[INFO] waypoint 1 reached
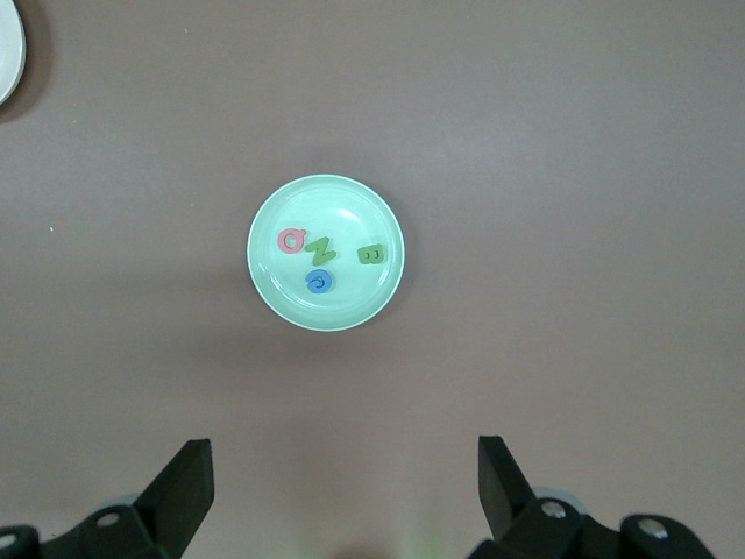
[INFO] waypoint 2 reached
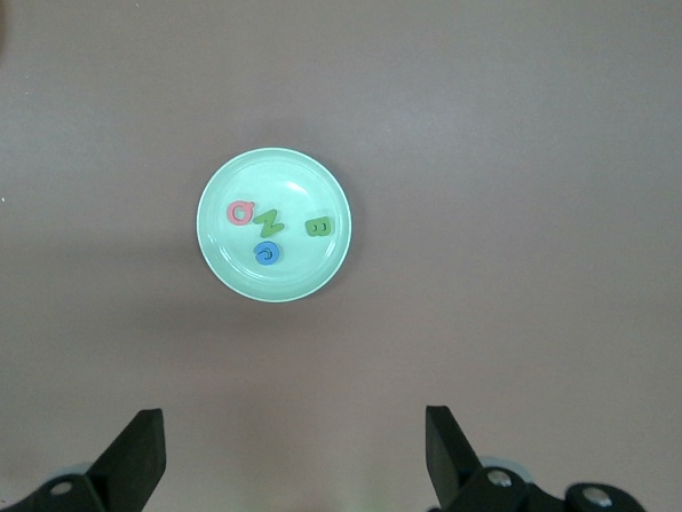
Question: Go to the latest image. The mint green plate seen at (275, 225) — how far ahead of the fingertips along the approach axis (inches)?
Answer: 17.0 inches.

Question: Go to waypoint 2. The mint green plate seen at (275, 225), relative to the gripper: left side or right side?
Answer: Left.

